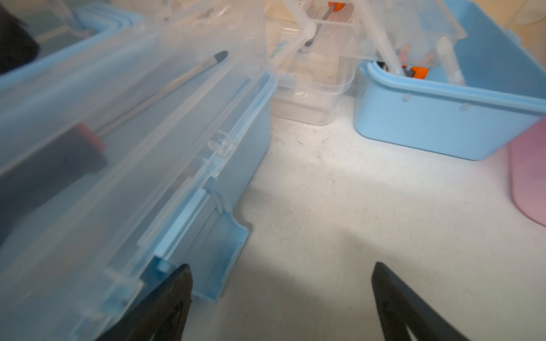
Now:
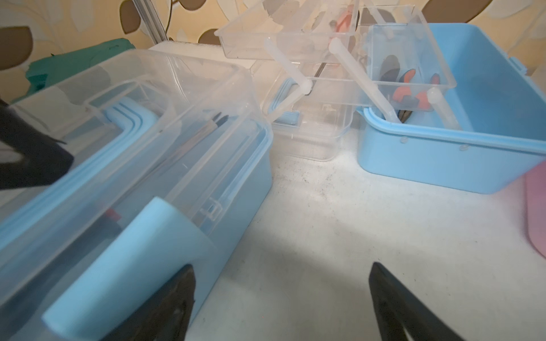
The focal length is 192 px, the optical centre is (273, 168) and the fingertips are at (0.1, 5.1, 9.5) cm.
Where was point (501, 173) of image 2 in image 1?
[494, 136]
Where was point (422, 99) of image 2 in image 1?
[430, 50]
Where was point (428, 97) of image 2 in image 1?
[438, 47]
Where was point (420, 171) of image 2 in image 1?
[417, 135]
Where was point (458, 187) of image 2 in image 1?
[451, 153]
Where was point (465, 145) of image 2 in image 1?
[467, 104]
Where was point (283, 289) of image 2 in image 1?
[278, 246]
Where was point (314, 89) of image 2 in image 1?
[317, 38]
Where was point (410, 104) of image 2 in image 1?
[417, 57]
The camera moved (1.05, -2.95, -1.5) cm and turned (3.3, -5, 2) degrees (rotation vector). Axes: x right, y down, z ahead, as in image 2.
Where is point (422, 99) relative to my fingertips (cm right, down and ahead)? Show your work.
In image 1: (430, 50)
Lens distortion: small
With the camera's turn undone = (430, 50) rotated by (-3.3, 5, -2) degrees = (449, 50)
Parallax in y = 50 - 99 = -49 px
Pixels from centre = 50 - 168 = -118 px
Depth = (focal length · move down - pixels from centre · move ahead) / parallax = (192 · (-2.95) - (-118) · (-1.5)) / (-49) = (-566.4 - 177) / (-49) = -743.4 / (-49) = 15.2 cm
Right of the camera ≈ 11.8 cm
Down from the camera ≈ -5.2 cm
From the fingertips = (right, down, depth) - fingertips = (11.8, -5.2, 15.2) - (0.1, 5.1, 9.5) = (11.7, -10.3, 5.7) cm
Would the fingertips close on that exact spot? no
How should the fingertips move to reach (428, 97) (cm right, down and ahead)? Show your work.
In image 1: (438, 47)
Lens distortion: small
With the camera's turn undone = (438, 47) rotated by (-3.3, 5, -2) degrees = (458, 47)
Parallax in y = 47 - 97 = -50 px
Pixels from centre = 47 - 168 = -121 px
Depth = (focal length · move down - pixels from centre · move ahead) / parallax = (192 · (-2.95) - (-121) · (-1.5)) / (-50) = (-566.4 - 181.5) / (-50) = -747.9 / (-50) = 15.0 cm
Right of the camera ≈ 12.1 cm
Down from the camera ≈ -5.3 cm
From the fingertips = (right, down, depth) - fingertips = (12.1, -5.3, 15.0) - (0.1, 5.1, 9.5) = (12.0, -10.4, 5.5) cm
Would the fingertips close on that exact spot? no
